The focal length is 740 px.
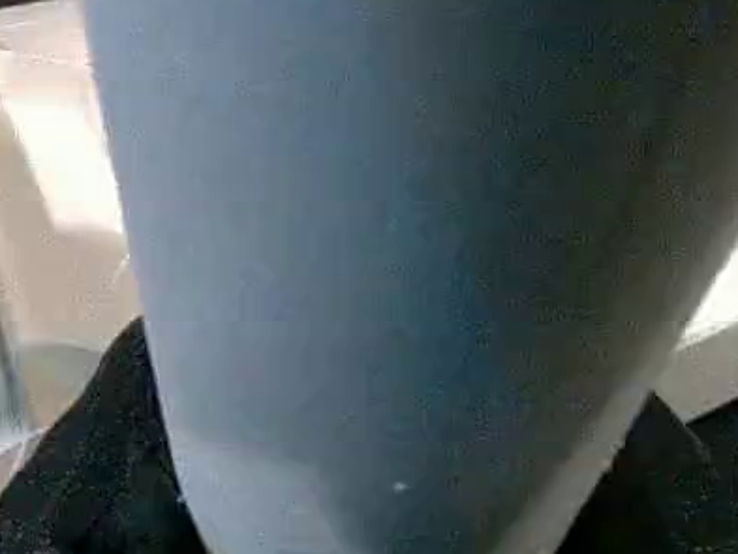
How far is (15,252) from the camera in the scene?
0.316 meters

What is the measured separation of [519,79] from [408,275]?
1.4cm

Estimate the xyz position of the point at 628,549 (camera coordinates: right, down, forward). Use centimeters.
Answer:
(2.4, 2.6, 7.2)

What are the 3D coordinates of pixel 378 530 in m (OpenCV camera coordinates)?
(0.001, 0.021, 0.062)

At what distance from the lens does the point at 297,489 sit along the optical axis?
2.39 inches

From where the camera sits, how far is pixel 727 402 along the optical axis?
11.55 inches

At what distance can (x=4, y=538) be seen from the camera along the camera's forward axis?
63mm

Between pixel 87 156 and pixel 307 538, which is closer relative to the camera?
pixel 307 538

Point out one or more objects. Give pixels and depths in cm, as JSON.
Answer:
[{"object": "long white tapered leg", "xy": [408, 224], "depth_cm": 4.4}]

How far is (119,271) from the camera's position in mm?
306

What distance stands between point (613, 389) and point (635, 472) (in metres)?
0.022

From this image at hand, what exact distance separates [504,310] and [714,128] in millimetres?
16

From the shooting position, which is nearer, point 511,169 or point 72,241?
point 511,169

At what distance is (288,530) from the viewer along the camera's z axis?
65mm

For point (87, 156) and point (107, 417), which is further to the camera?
point (87, 156)

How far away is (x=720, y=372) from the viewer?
0.282 meters

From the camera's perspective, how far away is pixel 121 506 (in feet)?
0.221

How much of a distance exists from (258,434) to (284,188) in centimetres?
2.3
